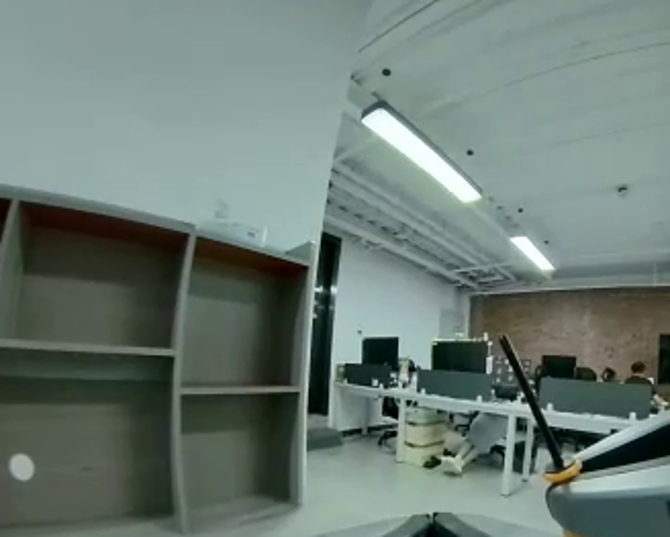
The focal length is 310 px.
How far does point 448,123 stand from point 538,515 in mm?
2984

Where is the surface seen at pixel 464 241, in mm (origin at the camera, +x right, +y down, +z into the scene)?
(1699, -420, 4004)

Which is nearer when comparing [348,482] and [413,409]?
[348,482]

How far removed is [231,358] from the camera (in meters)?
0.701

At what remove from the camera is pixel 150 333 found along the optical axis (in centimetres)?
61.5

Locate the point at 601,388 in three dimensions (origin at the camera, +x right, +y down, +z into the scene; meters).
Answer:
(1.749, 0.705, 1.442)

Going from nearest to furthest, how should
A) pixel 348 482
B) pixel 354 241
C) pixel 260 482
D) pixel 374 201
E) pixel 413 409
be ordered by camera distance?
pixel 260 482 < pixel 348 482 < pixel 413 409 < pixel 374 201 < pixel 354 241

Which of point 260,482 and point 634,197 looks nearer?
point 260,482

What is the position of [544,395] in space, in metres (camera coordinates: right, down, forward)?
(1.507, 0.861, 1.763)

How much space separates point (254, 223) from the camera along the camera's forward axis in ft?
2.575

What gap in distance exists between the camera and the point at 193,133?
2.394ft

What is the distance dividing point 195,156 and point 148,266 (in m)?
0.263

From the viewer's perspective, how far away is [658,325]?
284.3 cm

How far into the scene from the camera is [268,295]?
0.787 meters

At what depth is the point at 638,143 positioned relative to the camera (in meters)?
1.712

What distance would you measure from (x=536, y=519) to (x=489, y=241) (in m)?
3.439

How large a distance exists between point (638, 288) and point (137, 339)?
5.437 meters

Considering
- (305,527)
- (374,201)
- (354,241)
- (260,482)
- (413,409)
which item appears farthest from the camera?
(354,241)

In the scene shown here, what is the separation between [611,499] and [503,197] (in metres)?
3.468

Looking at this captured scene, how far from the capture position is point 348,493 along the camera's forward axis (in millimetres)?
1948

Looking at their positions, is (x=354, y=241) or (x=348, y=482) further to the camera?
(x=354, y=241)

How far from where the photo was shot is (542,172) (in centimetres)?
246.7

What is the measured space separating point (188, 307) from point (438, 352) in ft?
8.239
